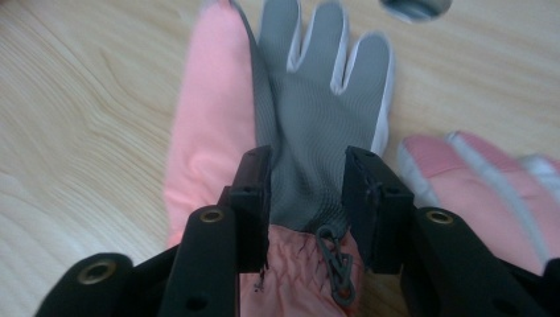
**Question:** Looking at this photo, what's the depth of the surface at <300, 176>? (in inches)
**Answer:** 4.0 in

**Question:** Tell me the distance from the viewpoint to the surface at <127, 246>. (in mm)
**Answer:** 147 mm

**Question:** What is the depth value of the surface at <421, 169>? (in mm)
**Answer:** 106 mm

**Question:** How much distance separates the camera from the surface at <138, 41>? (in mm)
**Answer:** 210 mm

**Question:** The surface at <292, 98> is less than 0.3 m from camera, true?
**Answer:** yep

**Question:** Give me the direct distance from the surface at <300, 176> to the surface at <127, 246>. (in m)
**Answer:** 0.104 m

